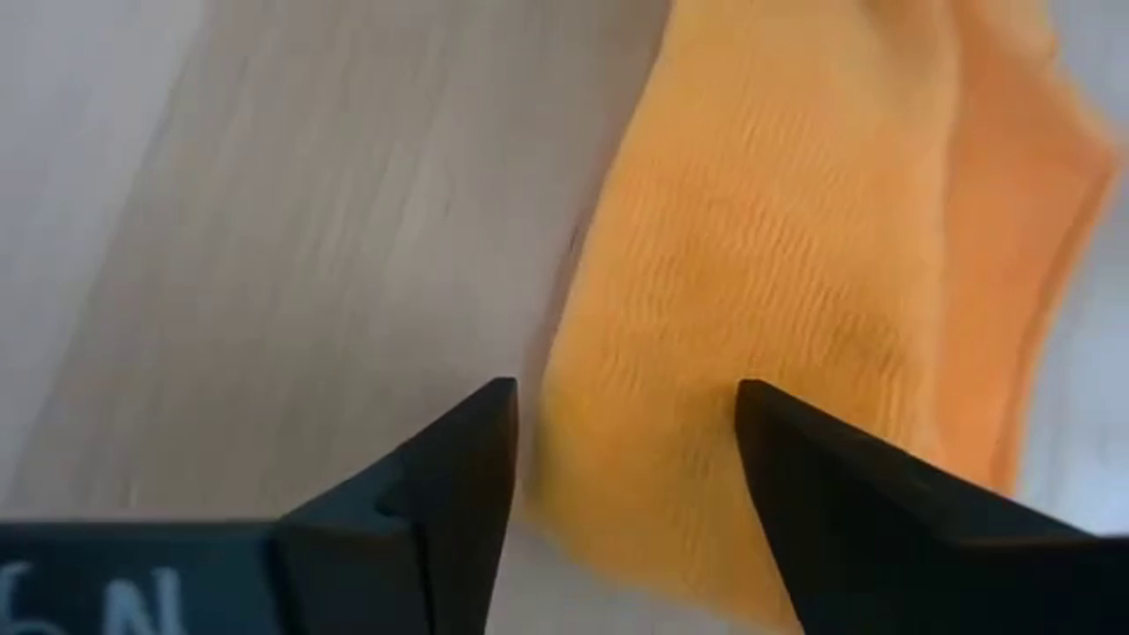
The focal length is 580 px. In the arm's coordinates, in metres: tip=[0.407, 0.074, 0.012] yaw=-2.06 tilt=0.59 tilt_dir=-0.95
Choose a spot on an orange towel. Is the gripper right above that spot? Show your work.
Orange towel: at (814, 240)
Going straight down, the gripper lands at: (596, 418)
Gap right in the picture ≈ 0.049 m
Gap up in the picture ≈ 0.038 m
Picture right, in the arm's axes = (cos(yaw), sin(yaw)) = (cos(-2.06), sin(-2.06)) = (-0.470, -0.883)
Picture up, in the arm's axes = (-sin(yaw), cos(yaw)) = (0.883, -0.470)
Move = gap right × picture right + gap up × picture up = 0.049 × (-0.470, -0.883) + 0.038 × (0.883, -0.470) = (0.011, -0.061) m
Goal = tip + move = (0.407, 0.074) + (0.011, -0.061) = (0.418, 0.013) m
Length of the move = √(0.011² + (-0.061)²) = 0.062 m
Lined up (within 0.02 m)? 0.062 ≥ 0.02, so no
